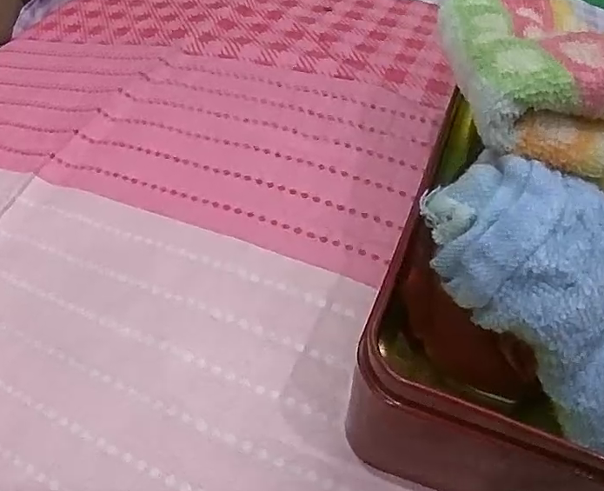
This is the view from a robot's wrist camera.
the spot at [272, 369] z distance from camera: 17.4 centimeters
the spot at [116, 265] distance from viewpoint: 20.5 centimeters
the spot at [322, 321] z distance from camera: 18.7 centimeters
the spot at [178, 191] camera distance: 23.4 centimeters
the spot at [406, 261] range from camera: 14.8 centimeters
